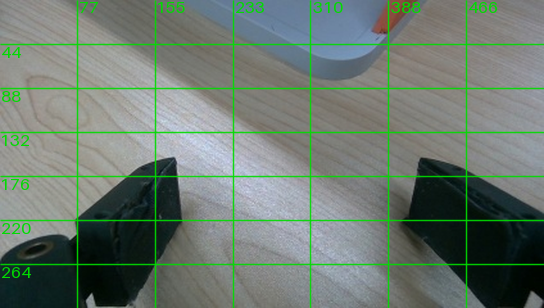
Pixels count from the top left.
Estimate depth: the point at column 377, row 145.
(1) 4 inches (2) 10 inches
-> 1
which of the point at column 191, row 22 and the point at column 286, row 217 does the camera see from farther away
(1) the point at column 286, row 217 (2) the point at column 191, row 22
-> 2
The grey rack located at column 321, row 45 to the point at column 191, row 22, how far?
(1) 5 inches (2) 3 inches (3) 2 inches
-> 2
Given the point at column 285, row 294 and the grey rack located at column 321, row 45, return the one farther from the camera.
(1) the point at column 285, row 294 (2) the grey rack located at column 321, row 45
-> 2
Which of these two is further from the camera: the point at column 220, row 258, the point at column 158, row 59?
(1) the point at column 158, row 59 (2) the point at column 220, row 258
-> 1
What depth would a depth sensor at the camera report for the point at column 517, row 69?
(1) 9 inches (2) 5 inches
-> 2
